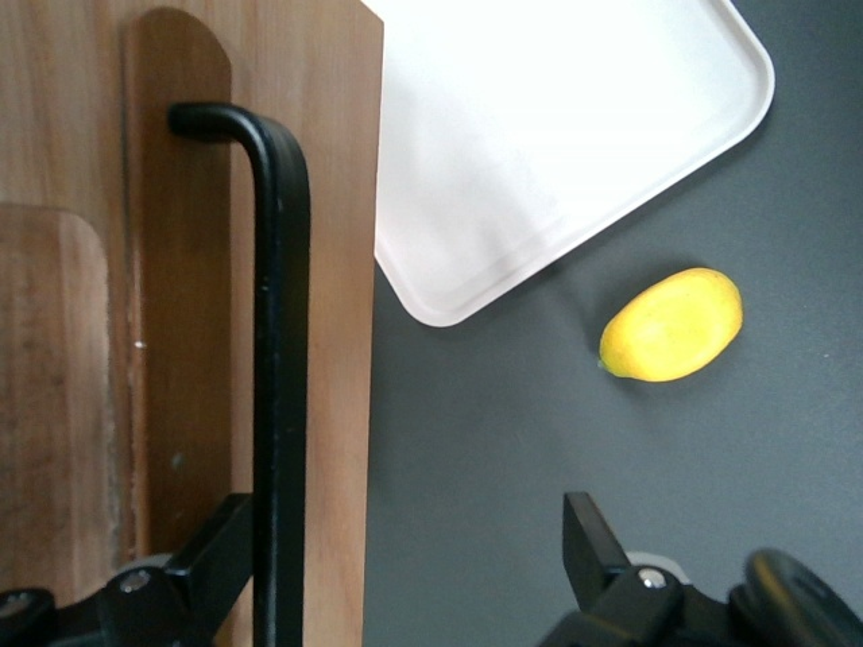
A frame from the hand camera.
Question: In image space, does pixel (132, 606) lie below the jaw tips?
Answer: Yep

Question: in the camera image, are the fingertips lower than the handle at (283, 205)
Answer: Yep

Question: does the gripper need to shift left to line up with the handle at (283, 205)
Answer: Yep

